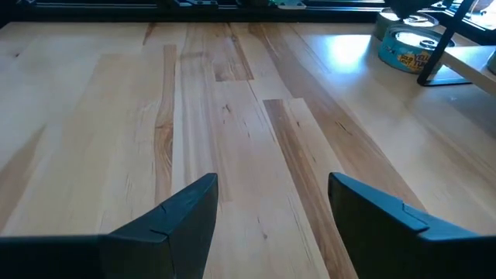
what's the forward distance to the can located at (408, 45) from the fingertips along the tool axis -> 24.5 centimeters
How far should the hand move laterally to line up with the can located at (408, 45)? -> Right 18.8 centimeters
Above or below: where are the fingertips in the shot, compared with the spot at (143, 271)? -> Above
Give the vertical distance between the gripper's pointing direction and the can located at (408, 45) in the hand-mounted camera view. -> Up 5.7 centimeters
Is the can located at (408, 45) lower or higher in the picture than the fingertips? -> Higher
